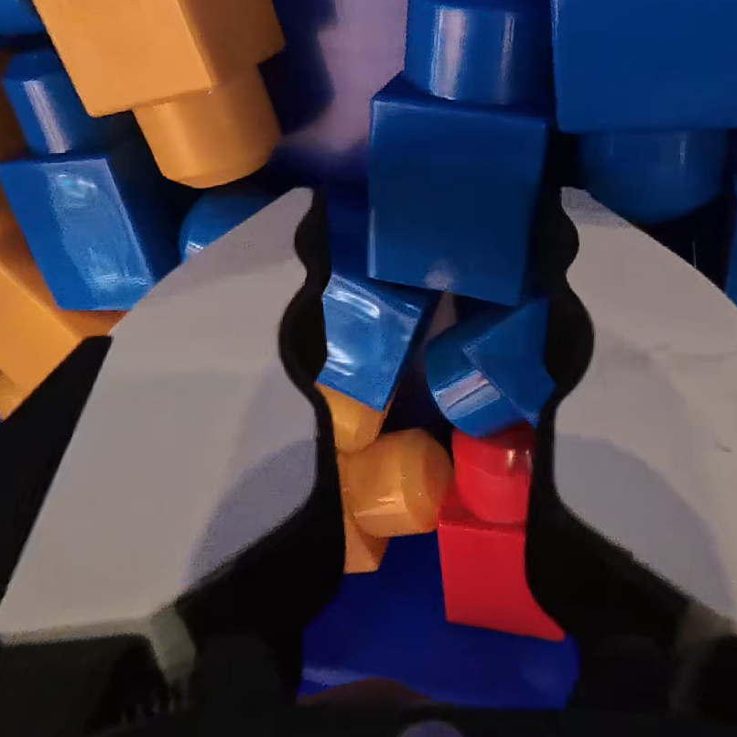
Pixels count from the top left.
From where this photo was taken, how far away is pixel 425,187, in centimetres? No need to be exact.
13 centimetres
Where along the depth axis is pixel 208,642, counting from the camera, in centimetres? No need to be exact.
7 centimetres
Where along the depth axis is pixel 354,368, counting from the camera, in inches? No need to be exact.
6 inches
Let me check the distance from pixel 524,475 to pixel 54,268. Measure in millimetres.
118 millimetres
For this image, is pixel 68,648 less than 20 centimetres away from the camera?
yes
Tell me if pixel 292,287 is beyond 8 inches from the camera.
no
